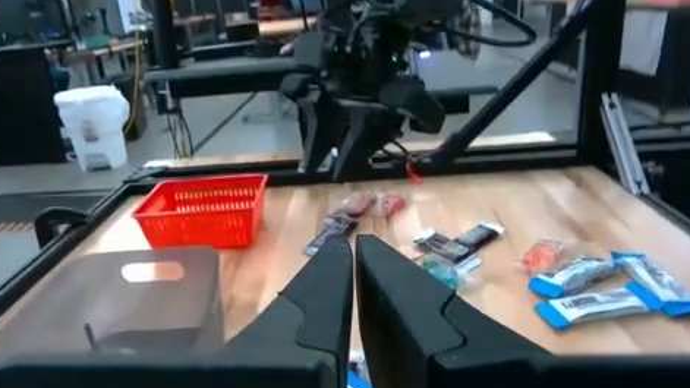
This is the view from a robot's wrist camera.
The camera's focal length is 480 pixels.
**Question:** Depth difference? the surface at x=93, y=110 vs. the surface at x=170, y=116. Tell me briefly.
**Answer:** Roughly 2.23 m farther from the camera.

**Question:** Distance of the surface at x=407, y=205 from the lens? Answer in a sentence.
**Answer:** It's roughly 0.65 m from the lens.

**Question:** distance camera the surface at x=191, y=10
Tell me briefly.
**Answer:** Looks like 4.06 m.

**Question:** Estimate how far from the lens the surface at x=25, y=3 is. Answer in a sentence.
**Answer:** It's 3.62 m away.

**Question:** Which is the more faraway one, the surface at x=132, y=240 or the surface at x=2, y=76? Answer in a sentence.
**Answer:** The surface at x=2, y=76 is more distant.

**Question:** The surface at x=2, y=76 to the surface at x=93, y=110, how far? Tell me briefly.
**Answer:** 0.88 m

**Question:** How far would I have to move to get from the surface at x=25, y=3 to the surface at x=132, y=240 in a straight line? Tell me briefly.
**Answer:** Around 4.15 m.

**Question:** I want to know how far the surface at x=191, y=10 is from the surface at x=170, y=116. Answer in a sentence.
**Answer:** They're about 3.34 m apart.

